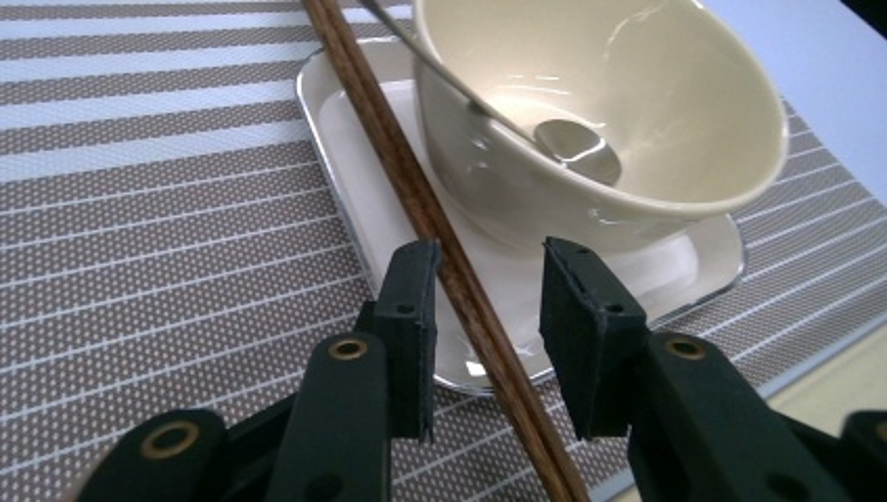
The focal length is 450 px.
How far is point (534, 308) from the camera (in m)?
0.161
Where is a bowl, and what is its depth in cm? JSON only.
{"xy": [632, 67], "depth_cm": 18.2}
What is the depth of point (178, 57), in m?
0.185
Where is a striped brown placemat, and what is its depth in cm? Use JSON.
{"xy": [183, 277], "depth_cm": 14.0}
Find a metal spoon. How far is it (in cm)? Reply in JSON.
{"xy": [565, 141], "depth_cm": 18.5}
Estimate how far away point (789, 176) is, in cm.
24.4
